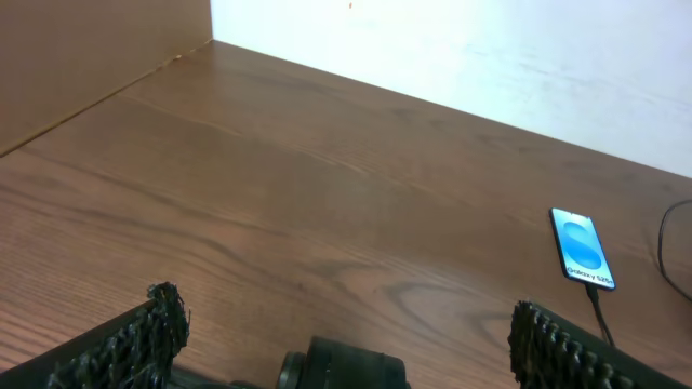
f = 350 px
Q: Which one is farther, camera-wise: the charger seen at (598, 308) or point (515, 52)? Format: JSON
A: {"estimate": "point (515, 52)"}
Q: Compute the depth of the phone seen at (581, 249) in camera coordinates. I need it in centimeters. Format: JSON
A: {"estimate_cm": 56.7}
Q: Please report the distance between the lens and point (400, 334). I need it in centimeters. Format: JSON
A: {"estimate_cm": 41.7}
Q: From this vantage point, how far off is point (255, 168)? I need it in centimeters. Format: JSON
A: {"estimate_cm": 58.2}
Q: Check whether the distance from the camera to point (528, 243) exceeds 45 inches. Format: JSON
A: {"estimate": false}
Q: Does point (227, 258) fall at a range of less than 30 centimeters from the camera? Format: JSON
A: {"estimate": false}
